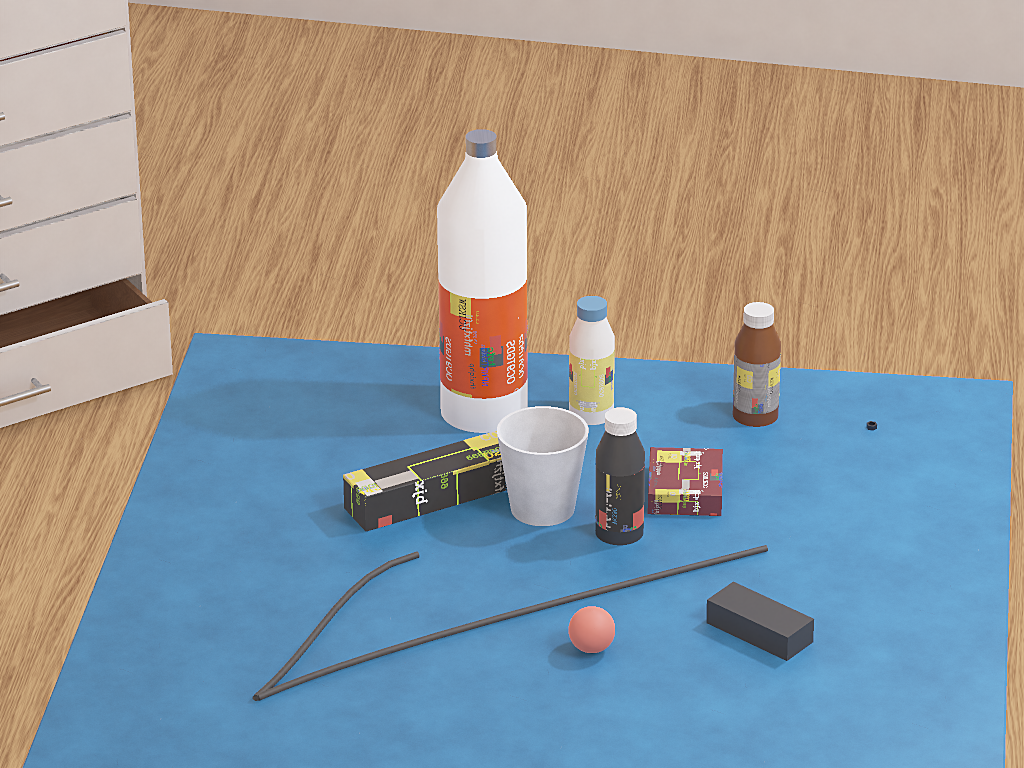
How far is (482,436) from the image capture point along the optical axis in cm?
365.0

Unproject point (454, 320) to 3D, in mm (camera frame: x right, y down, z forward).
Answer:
(-57, -63, 3676)

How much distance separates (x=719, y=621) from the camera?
3.430 meters

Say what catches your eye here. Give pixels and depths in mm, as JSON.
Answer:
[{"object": "block", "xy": [760, 621], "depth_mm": 3399}, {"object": "box", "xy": [425, 482], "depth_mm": 3584}]

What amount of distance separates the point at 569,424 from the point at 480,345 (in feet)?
0.469

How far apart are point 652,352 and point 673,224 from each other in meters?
0.394

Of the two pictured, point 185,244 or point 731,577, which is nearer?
point 731,577

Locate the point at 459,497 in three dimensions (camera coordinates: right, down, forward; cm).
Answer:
(-5.1, 11.0, 361.4)

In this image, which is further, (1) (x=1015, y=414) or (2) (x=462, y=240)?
(1) (x=1015, y=414)

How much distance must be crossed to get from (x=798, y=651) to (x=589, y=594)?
0.210 m

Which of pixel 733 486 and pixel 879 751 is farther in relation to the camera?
pixel 733 486

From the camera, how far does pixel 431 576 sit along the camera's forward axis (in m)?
3.512

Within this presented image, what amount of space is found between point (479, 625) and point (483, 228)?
1.357 ft

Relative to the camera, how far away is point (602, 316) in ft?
12.113

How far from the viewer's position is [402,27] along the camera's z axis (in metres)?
6.384

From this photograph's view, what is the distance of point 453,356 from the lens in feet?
12.136

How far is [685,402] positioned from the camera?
3.780 m

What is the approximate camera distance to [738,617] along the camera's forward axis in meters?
3.410
